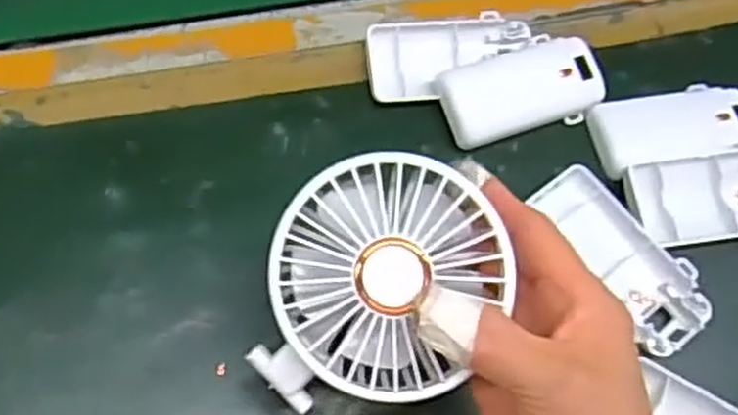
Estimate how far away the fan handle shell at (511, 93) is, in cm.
41.0
